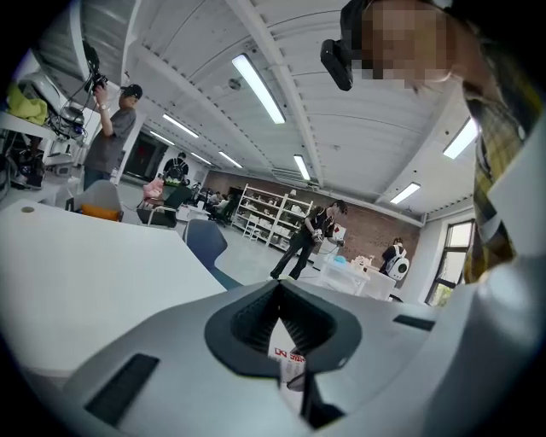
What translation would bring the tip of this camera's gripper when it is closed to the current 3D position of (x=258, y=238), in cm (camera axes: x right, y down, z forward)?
(-59.3, 73.9, 461.0)

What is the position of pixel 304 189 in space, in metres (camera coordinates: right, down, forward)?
(1.124, -1.046, 4.808)

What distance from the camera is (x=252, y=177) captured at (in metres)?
5.06

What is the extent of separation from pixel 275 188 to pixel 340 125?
3.28 m

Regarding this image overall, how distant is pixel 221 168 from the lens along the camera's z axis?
504.0cm

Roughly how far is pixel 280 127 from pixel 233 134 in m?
1.44

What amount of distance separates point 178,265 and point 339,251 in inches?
179.34

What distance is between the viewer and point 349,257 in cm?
386.7

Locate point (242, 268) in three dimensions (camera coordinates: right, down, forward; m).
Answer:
(-0.620, 0.995, 2.368)

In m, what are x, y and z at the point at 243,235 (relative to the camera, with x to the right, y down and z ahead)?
(-1.115, 0.643, 4.526)

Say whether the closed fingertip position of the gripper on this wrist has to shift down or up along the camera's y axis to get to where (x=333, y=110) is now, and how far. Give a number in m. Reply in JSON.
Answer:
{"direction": "up", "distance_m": 1.705}

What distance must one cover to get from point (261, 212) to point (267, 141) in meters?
2.49

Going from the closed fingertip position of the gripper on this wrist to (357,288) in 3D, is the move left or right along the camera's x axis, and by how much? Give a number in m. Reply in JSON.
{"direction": "right", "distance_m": 1.012}

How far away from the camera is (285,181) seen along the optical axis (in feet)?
15.77

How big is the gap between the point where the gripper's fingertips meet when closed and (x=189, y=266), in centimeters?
44.6

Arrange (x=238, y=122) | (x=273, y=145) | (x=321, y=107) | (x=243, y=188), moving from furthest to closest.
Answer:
(x=243, y=188) → (x=273, y=145) → (x=238, y=122) → (x=321, y=107)

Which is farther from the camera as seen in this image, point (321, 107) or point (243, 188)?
point (243, 188)

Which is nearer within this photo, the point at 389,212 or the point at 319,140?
the point at 319,140

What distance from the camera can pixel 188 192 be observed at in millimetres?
1644

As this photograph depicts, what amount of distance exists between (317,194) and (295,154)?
2.21 metres

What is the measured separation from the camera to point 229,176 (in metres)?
5.16

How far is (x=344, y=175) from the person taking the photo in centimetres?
331.2

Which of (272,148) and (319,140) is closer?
(319,140)

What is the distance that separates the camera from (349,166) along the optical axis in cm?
280.0

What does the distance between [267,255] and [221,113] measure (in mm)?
3857

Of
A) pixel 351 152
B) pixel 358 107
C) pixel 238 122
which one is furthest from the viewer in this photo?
pixel 238 122

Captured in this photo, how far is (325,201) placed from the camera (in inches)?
175.24
